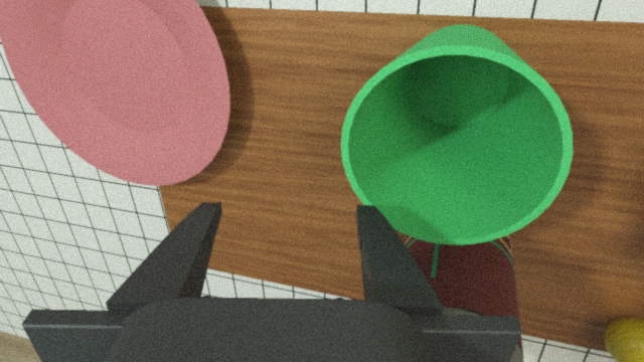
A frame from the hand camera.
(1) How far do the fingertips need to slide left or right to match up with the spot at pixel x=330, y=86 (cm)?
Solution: Right by 1.9 cm
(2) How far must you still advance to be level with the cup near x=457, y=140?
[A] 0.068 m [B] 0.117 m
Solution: [A]
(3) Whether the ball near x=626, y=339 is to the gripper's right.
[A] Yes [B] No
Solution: [A]
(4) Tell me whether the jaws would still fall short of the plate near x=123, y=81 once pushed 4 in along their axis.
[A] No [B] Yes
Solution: [B]
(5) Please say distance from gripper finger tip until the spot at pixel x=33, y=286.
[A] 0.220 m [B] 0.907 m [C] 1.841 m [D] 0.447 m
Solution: [D]
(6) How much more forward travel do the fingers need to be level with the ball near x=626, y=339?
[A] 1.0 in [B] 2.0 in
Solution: [A]
